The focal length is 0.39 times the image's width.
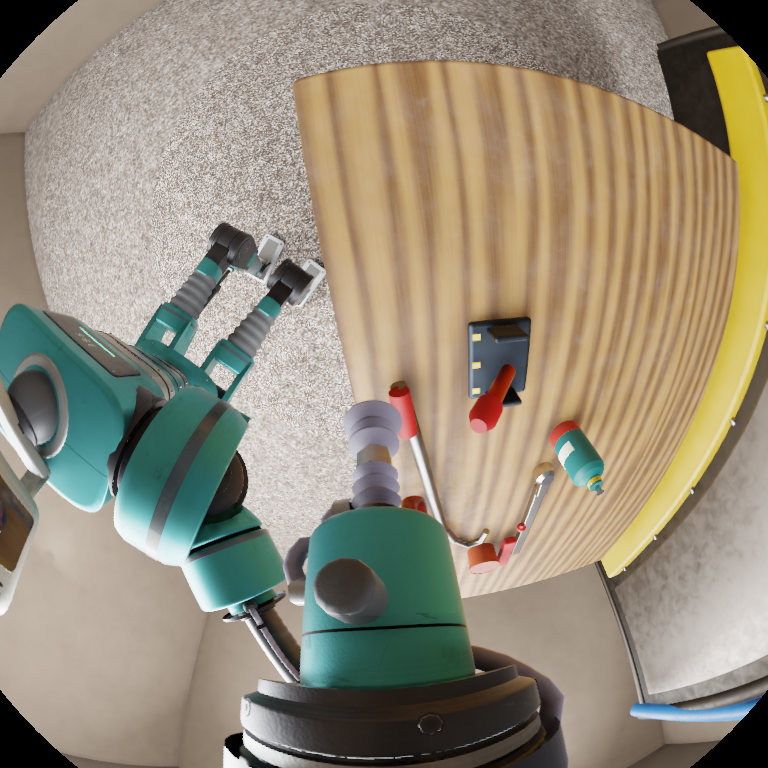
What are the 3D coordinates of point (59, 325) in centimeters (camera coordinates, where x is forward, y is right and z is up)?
(16.4, -32.8, 5.9)

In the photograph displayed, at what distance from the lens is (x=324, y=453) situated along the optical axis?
1.598 metres

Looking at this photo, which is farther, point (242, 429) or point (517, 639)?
point (517, 639)

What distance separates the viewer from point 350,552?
0.057m

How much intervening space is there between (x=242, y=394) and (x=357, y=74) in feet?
4.692

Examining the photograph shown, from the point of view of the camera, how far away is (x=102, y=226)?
0.870 metres

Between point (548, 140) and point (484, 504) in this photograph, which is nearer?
point (548, 140)

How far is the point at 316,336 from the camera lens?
4.076 ft

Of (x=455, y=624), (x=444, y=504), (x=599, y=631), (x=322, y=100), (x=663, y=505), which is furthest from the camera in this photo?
(x=599, y=631)

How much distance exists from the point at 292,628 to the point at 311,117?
3.266 metres

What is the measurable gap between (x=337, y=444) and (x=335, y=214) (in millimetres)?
1360

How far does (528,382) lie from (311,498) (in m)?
1.721

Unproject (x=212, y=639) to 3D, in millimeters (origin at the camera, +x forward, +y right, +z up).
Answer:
(1820, -1727, -2573)

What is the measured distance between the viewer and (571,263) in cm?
35.1

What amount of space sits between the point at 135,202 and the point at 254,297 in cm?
83.6

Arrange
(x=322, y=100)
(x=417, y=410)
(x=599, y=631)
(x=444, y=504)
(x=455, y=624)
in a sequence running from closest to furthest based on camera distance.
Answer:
(x=455, y=624) → (x=322, y=100) → (x=417, y=410) → (x=444, y=504) → (x=599, y=631)

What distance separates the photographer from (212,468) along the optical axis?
0.200 m

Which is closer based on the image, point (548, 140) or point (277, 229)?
point (548, 140)

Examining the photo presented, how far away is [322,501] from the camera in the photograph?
183.5cm

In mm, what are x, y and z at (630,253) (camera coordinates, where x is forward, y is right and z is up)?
(330, 402, 213)

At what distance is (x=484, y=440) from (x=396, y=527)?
19.63 inches

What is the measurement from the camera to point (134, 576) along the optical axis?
1.424 metres

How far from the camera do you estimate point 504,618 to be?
6.158ft
